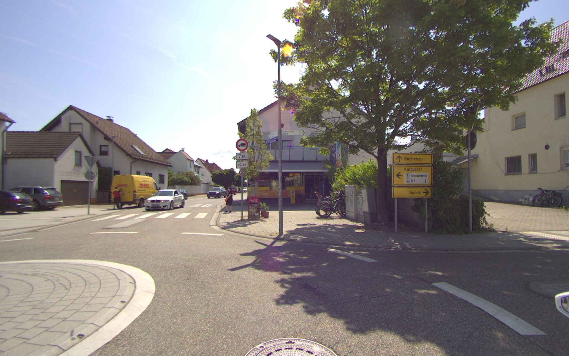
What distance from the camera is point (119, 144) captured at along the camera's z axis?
31641mm

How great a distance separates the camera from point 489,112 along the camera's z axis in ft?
76.0

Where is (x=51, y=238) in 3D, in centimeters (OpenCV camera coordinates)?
(-686, 162, 850)

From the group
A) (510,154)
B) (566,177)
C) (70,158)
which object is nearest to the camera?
(566,177)

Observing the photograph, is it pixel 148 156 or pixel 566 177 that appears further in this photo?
pixel 148 156

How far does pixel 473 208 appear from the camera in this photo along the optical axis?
10186mm

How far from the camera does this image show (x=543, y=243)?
25.3 ft

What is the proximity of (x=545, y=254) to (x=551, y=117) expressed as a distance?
55.1ft

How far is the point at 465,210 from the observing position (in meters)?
10.1

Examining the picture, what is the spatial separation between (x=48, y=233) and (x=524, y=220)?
17853 millimetres

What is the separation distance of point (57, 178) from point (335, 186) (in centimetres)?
2232

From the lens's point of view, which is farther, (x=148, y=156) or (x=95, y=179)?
(x=148, y=156)

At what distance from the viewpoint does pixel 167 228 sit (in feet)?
34.4

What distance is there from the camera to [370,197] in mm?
11281

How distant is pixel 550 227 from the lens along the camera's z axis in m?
10.3

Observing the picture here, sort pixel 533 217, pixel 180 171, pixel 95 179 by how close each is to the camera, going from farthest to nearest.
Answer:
pixel 180 171 > pixel 95 179 > pixel 533 217

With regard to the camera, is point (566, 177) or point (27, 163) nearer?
point (566, 177)

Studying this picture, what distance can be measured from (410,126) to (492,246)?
5.61m

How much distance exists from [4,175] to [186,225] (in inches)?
841

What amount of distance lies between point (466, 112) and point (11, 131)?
110 ft

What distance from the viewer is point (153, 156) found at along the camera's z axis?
126 feet

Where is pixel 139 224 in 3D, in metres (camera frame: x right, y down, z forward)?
(-5.88, 1.70, 11.64)

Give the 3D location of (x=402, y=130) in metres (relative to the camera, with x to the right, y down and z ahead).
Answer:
(4.56, -1.87, 11.49)
